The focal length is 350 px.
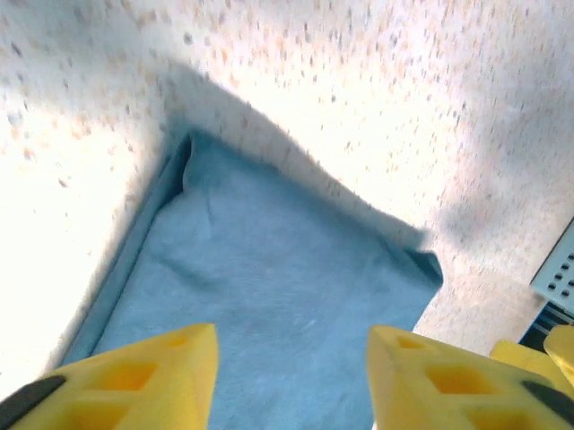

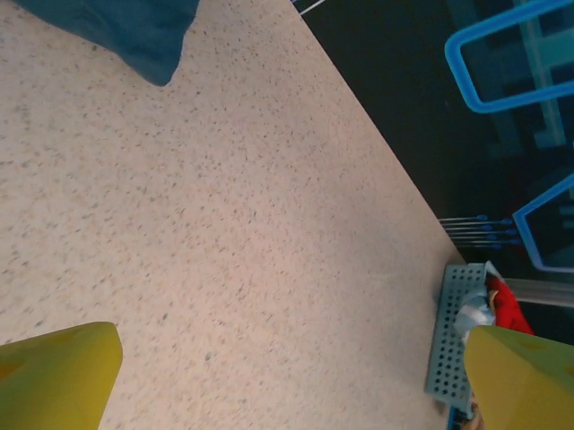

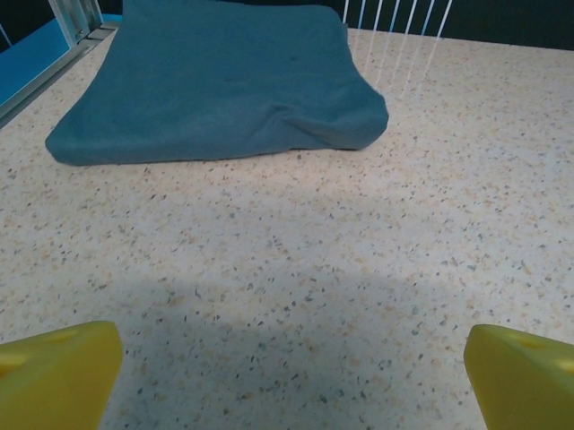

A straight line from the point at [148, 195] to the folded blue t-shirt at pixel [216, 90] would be 0.089 m long.
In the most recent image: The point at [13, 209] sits 0.207 m from the camera.
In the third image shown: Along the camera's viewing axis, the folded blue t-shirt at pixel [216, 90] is 0.246 m out.
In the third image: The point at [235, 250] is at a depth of 0.194 m.
